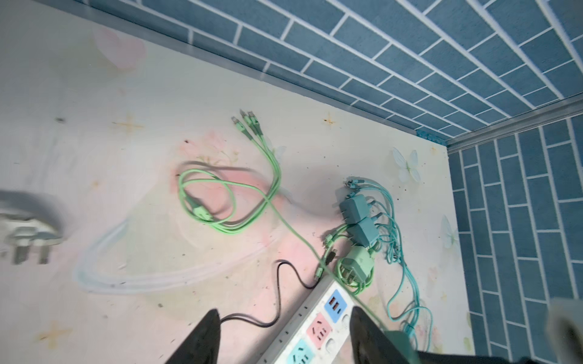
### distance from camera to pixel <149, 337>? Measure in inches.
9.1in

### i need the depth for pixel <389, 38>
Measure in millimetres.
312mm

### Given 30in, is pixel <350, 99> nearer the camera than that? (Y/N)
Y

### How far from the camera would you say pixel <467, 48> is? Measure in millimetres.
327mm

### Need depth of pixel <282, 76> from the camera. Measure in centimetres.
39.1cm

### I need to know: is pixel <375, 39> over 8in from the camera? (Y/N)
Y

